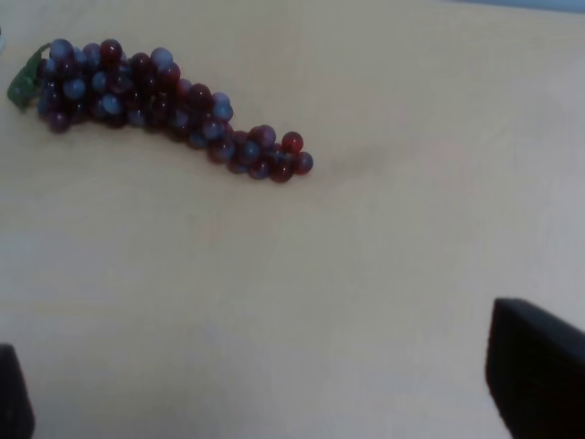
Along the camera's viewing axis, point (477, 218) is 0.434 m out.
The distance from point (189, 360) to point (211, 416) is 0.043 m.
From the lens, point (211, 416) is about 0.366 m away.
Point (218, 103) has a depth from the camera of 0.475 m.
